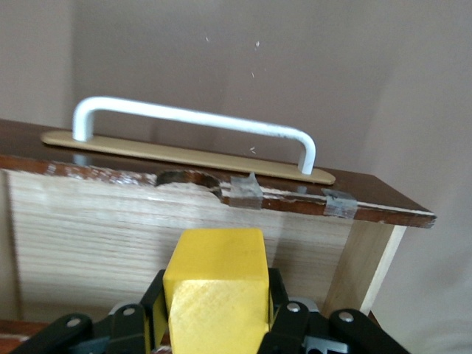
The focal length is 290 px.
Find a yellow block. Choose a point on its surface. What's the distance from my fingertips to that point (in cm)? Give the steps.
Where the fingertips would meet: pixel (219, 282), depth ≈ 16.4 cm
Yellow block: pixel (216, 287), depth ≈ 13.2 cm
Ahead = object depth − fingertip depth = 13.2 − 16.4 = -3.2 cm
Right of the fingertips ≈ 0.1 cm
Down from the fingertips ≈ -0.9 cm
Distance = √(ahead² + right² + down²) = √((-3.2)² + 0.1² + (-0.9)²) = 3.3 cm
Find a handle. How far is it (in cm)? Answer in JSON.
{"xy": [196, 122], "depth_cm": 19.0}
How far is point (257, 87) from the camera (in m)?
0.33
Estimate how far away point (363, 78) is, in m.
0.33
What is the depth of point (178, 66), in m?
0.31
